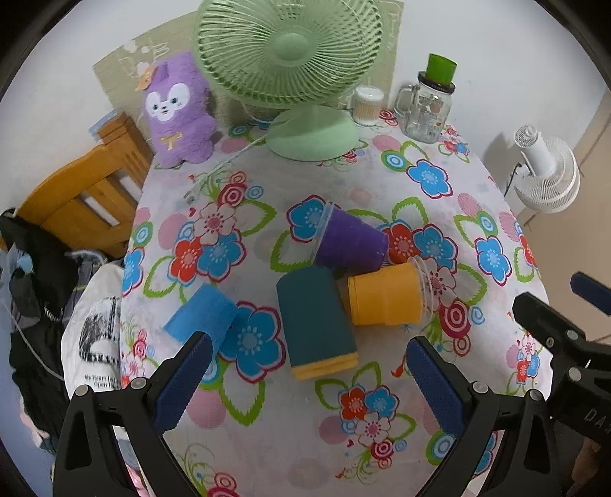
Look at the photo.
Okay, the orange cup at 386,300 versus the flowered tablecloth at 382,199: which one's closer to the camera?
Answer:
the orange cup
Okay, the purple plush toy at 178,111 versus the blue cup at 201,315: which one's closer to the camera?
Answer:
the blue cup
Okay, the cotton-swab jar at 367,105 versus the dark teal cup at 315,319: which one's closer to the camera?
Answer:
the dark teal cup
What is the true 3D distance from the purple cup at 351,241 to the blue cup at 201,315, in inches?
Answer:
6.9 inches
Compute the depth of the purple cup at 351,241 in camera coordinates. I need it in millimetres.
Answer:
240 millimetres
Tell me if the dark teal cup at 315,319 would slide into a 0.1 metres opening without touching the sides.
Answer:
yes
